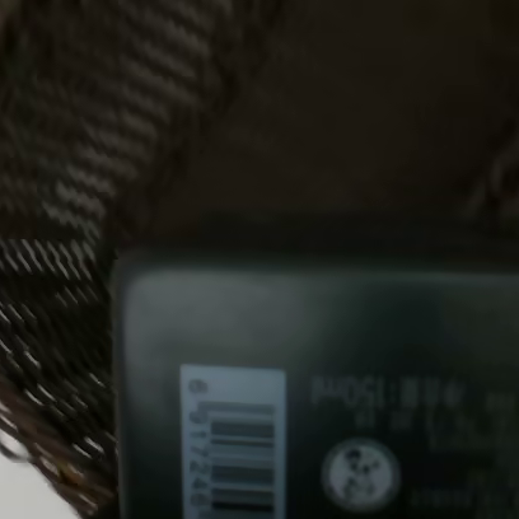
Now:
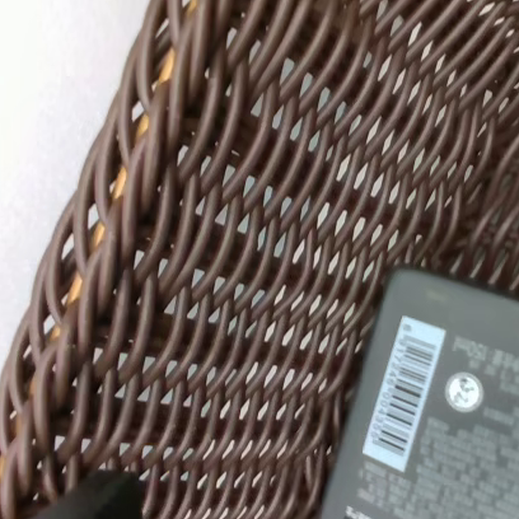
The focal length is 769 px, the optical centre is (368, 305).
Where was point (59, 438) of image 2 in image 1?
out of view
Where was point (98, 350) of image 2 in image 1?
out of view
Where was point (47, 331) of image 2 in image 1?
out of view
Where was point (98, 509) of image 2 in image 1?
on the gripper
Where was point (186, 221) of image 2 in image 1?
out of view
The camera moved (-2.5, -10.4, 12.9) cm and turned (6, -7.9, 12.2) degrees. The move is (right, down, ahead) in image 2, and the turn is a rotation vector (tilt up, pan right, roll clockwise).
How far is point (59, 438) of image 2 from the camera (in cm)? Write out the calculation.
Match in image 1: out of view, so can't triangulate
Depth ≈ 16.6 cm
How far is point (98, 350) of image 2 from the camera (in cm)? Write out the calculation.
Match in image 1: out of view, so can't triangulate
Depth ≈ 16.2 cm
